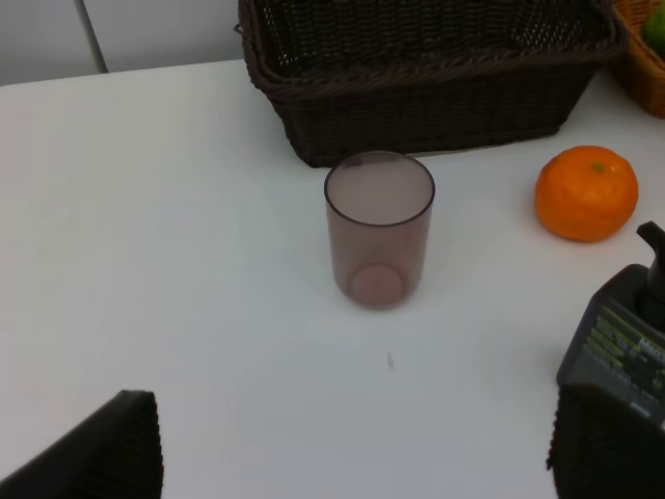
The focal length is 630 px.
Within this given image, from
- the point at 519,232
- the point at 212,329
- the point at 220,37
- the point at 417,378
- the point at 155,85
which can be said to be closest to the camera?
the point at 417,378

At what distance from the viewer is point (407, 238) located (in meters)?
0.390

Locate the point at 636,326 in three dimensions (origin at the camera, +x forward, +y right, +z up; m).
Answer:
(0.326, 0.155, -0.041)

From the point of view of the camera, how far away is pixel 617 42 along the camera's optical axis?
1.638ft

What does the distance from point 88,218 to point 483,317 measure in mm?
326

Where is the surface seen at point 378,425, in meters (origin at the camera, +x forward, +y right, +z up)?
(0.400, 0.029, -0.113)

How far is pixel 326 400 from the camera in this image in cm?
41.2

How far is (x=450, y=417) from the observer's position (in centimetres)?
40.2

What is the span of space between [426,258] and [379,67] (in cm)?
25.7

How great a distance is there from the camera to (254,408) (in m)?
0.411

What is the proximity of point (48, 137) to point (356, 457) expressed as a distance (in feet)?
1.372

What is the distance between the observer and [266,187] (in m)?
0.543

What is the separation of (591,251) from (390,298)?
16.7 cm

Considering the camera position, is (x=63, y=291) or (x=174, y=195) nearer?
(x=63, y=291)

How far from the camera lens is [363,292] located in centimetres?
43.9

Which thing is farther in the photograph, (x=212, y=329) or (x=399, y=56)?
(x=399, y=56)

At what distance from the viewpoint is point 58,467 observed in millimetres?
87

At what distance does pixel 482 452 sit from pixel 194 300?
0.742 feet

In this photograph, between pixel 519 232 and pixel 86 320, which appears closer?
pixel 86 320

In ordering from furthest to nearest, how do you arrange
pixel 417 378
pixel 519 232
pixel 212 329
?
pixel 519 232, pixel 212 329, pixel 417 378

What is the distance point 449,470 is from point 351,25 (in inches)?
17.21

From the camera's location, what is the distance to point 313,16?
62.3 centimetres

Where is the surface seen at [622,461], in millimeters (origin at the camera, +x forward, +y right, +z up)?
(95, 43, -32)
